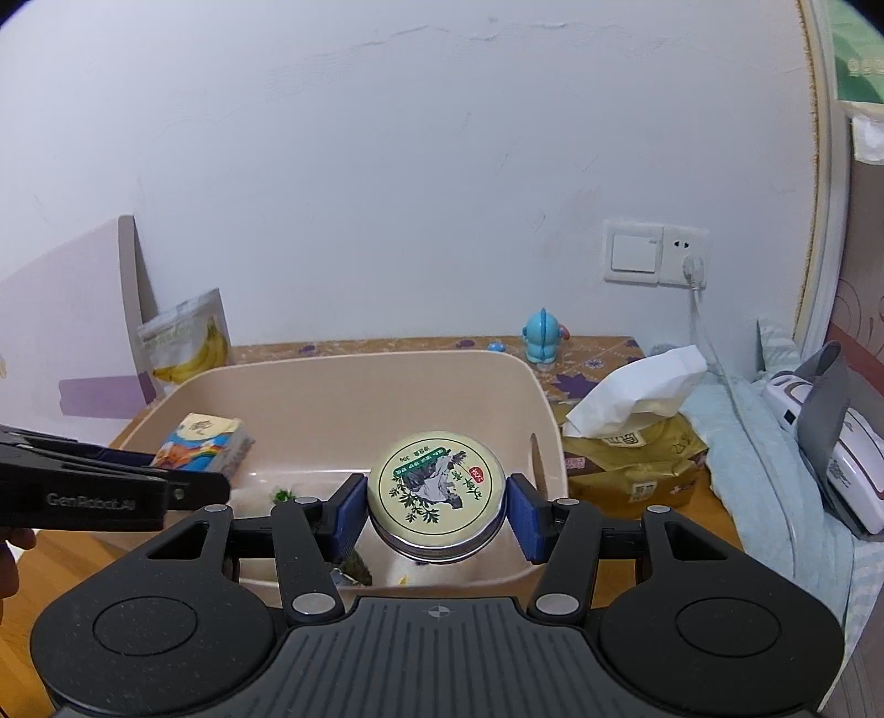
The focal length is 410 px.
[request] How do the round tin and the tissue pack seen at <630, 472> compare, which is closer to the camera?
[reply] Between the round tin and the tissue pack seen at <630, 472>, the one more in the foreground is the round tin.
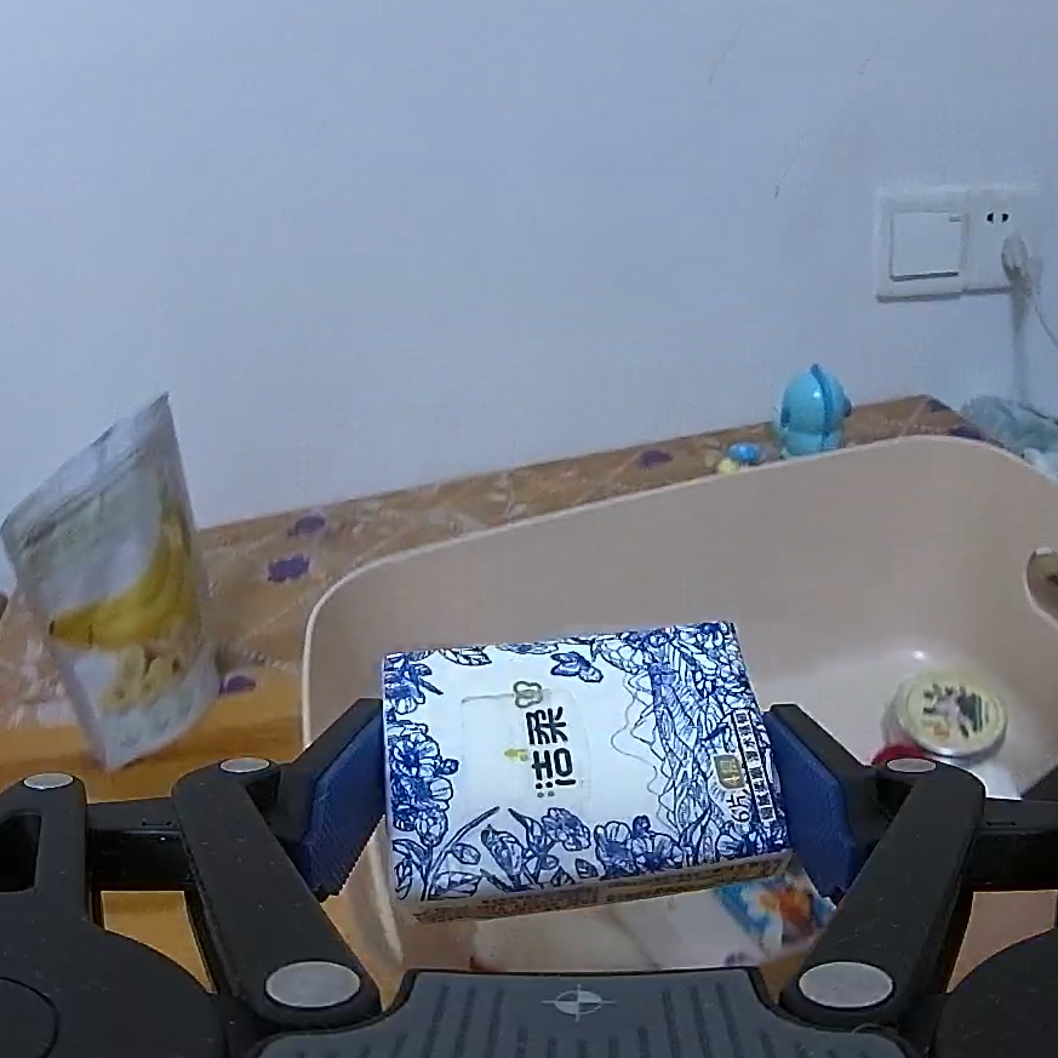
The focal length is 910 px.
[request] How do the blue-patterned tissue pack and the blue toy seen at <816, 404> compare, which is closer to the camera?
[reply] Between the blue-patterned tissue pack and the blue toy seen at <816, 404>, the one more in the foreground is the blue-patterned tissue pack.
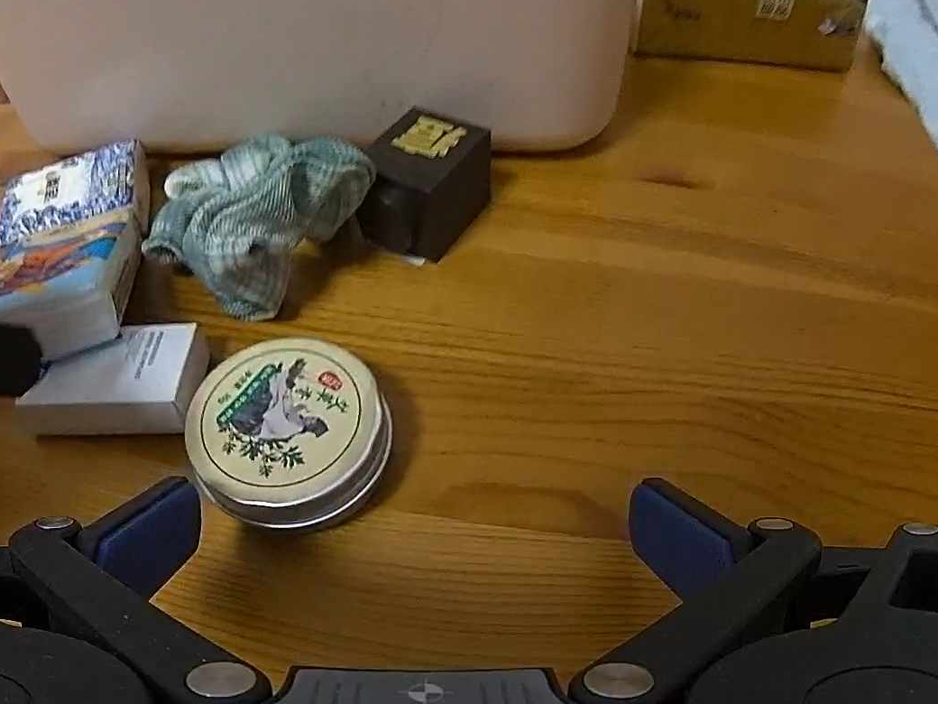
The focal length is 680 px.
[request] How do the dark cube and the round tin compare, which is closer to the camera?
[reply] Between the dark cube and the round tin, the one more in the foreground is the round tin.
